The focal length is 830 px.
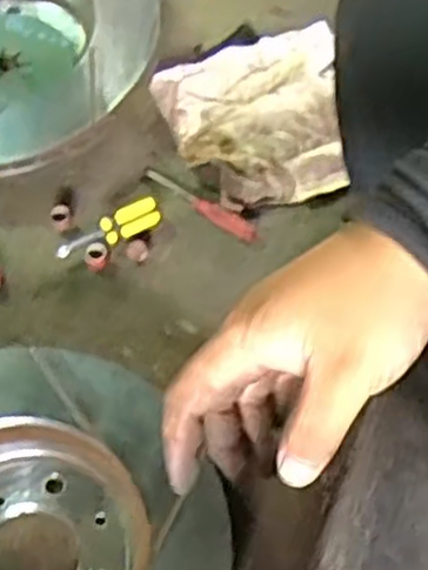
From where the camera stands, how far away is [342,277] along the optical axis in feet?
1.002

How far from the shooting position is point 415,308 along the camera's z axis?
30.5 centimetres

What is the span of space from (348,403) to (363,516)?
469mm

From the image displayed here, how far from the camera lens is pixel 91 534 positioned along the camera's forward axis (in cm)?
52.0

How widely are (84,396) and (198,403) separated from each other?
0.696 ft

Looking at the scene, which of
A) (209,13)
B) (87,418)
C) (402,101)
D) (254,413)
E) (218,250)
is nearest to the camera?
(254,413)

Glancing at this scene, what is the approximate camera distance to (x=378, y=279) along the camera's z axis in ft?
0.989

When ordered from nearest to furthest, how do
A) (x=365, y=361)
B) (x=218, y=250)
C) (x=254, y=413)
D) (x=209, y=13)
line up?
1. (x=365, y=361)
2. (x=254, y=413)
3. (x=218, y=250)
4. (x=209, y=13)

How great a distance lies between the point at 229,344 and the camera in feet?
1.037

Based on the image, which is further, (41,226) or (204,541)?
(41,226)

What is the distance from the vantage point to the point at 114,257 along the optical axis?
0.610 m

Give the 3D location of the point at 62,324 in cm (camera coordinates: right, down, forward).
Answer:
(-11.0, 2.9, 60.2)

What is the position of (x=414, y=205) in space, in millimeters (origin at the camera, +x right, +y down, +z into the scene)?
(72, -28, 306)

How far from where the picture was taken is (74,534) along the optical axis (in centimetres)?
52.1

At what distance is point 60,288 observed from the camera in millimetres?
613

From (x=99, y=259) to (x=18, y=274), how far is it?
65mm

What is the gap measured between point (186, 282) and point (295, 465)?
0.978 feet

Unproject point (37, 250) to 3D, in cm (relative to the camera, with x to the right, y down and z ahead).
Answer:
(-13.3, -2.5, 62.6)

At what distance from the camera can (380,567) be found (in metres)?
0.730

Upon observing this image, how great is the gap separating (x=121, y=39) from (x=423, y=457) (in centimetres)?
45.0

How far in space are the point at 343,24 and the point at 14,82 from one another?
31.9cm

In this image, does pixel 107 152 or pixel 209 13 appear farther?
pixel 209 13

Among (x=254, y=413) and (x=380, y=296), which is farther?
(x=254, y=413)
